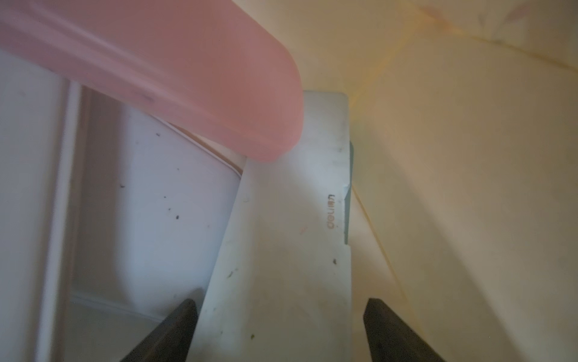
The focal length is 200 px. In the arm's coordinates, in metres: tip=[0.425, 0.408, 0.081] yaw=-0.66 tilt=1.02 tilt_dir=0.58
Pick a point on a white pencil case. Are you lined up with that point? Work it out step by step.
White pencil case: at (281, 251)
Where the gripper would land if lowered straight down: (281, 306)
Error right in the picture ≈ -0.004 m
Error up in the picture ≈ 0.023 m
Picture right, in the arm's axes = (cos(yaw), sin(yaw)) = (cos(-0.66), sin(-0.66)) = (0.790, -0.613)
Picture up, in the arm's axes = (-sin(yaw), cos(yaw)) = (0.613, 0.790)
Move = error right * picture right + error up * picture up = -0.004 * (0.790, -0.613) + 0.023 * (0.613, 0.790) = (0.011, 0.021) m
New position = tip + move = (0.425, 0.408) + (0.011, 0.021) = (0.436, 0.429) m
Length of the move = sqrt(0.011^2 + 0.021^2) = 0.024 m
Lined up (within 0.02 m)? 0.024 >= 0.02, so no
